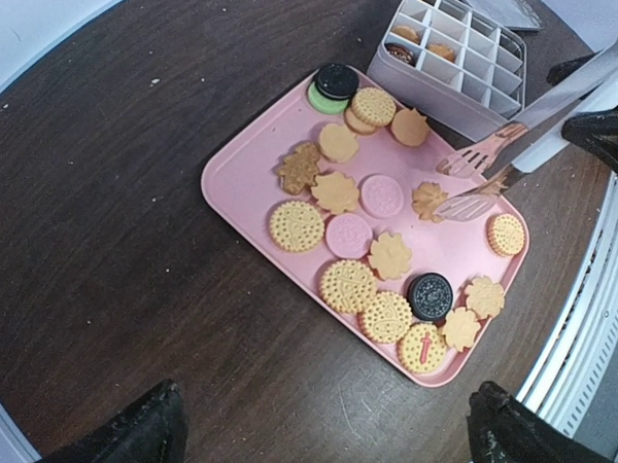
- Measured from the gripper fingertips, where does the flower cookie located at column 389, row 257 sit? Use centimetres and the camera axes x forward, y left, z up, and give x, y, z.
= 21.4, -5.8, 2.5
